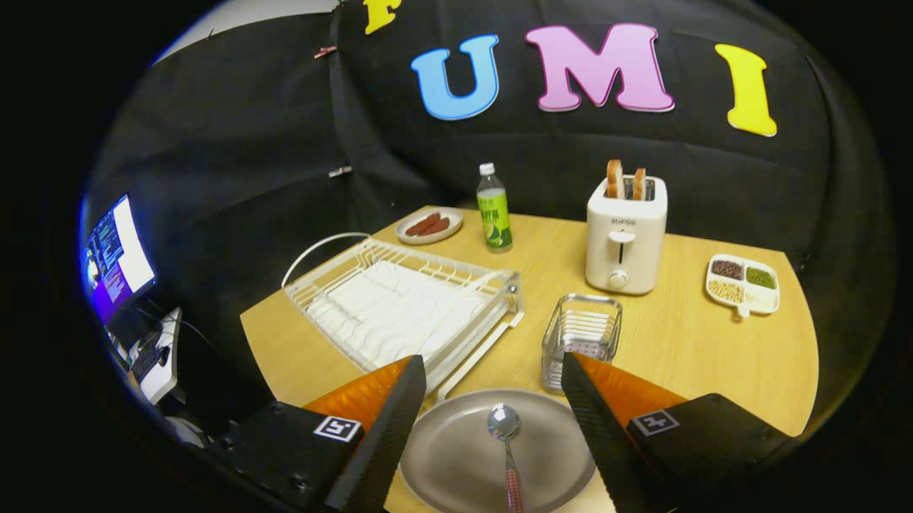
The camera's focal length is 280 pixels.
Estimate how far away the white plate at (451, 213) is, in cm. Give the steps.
Actual size ~ 19.2 cm
Edges: (396, 233), (462, 218)
Size in pixels = sqrt((462 - 396)**2 + (233 - 218)**2) = 68 px
Depth = focal length * actual size / size in pixels = 280 * 19.2 / 68 = 79.1 cm
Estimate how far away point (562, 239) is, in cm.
61.1
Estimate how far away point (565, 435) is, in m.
0.219
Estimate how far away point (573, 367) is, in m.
0.126
